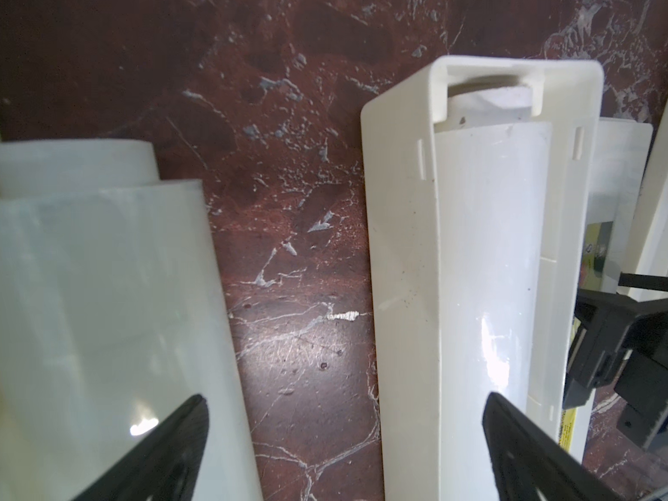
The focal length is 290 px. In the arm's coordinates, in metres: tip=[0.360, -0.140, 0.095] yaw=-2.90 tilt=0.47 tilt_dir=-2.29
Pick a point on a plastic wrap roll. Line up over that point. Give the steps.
Plastic wrap roll: pixel (86, 274)
Going straight down, the gripper lands at: (292, 310)
Gap right in the picture ≈ -0.068 m
Gap up in the picture ≈ 0.046 m
Picture right, in the arm's axes = (cos(yaw), sin(yaw)) = (cos(-2.90), sin(-2.90)) = (-0.971, -0.239)
Picture up, in the arm's axes = (-sin(yaw), cos(yaw)) = (0.239, -0.971)
Move = gap right × picture right + gap up × picture up = -0.068 × (-0.971, -0.239) + 0.046 × (0.239, -0.971) = (0.077, -0.028) m
New position = tip + move = (0.360, -0.140) + (0.077, -0.028) = (0.437, -0.168) m
Distance to move = √(0.077² + (-0.028)²) = 0.082 m
Lined up before moving (within 0.02 m)? 0.082 ≥ 0.02, so no
